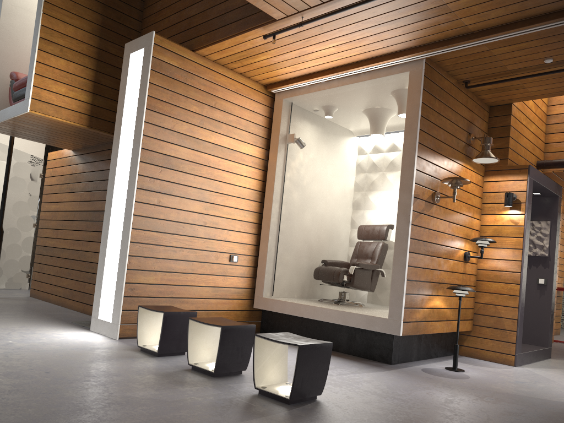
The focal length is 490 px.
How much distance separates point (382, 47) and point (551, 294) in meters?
4.07

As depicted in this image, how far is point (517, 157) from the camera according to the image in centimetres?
602

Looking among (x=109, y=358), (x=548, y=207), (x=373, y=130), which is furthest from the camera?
(x=548, y=207)

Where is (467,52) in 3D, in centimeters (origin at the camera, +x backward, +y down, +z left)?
(-463, -175, -177)

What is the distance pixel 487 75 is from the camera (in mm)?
5099

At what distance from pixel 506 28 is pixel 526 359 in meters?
3.75

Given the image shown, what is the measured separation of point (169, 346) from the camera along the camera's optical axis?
417cm

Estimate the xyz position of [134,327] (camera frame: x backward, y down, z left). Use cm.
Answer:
(-484, 91, 147)

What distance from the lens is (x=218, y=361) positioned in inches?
141

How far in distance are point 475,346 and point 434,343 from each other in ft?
2.19

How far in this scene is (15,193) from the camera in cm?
800

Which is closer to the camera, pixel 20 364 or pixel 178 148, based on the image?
pixel 20 364

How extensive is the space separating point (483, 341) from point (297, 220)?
8.76 feet

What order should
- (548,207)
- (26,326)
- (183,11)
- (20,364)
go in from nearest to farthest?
(20,364) → (26,326) → (183,11) → (548,207)

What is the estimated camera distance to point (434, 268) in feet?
16.7

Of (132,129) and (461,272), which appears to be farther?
(461,272)

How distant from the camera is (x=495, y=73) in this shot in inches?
198

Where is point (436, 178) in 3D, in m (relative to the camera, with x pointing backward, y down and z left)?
(-5.05, -0.60, -1.60)

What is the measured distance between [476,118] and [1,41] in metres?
6.01

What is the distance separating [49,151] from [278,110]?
5.66 m

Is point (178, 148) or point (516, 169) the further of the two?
point (516, 169)

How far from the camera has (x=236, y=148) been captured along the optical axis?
5.74 m

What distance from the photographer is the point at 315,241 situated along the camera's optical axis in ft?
21.6
